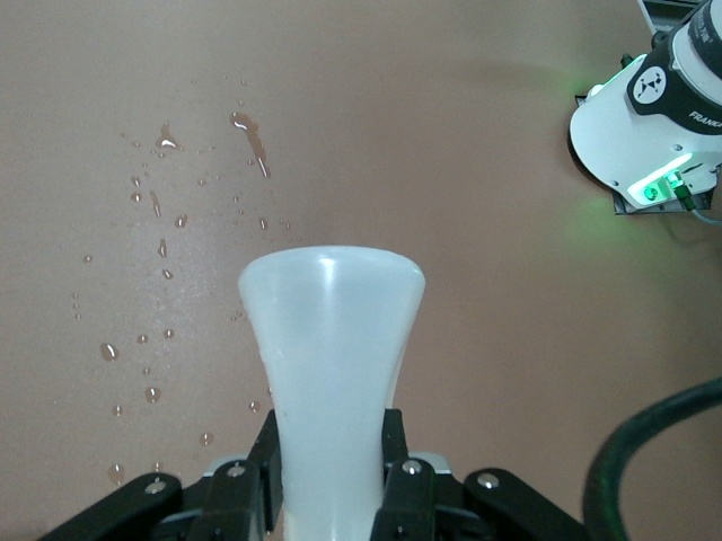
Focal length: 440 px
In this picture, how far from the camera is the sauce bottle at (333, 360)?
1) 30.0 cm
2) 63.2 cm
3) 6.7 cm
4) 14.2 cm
4) 14.2 cm
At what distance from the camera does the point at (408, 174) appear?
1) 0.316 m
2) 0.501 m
2) 0.501 m
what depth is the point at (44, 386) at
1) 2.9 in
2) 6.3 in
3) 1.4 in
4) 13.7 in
4) 13.7 in
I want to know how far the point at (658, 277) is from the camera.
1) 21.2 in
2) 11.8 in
1) 21.2 in
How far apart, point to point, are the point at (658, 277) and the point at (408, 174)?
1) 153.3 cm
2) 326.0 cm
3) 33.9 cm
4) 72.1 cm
3) 33.9 cm
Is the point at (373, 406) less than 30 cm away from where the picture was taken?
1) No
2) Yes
2) Yes
